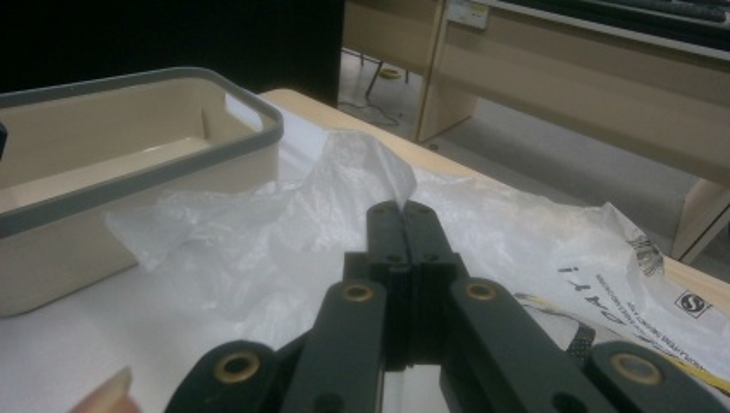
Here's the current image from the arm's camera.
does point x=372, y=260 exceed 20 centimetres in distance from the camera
no
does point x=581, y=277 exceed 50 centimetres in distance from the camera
no
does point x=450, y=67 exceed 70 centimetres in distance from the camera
yes
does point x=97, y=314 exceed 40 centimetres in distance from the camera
no
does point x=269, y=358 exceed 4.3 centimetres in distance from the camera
yes
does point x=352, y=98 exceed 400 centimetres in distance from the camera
no
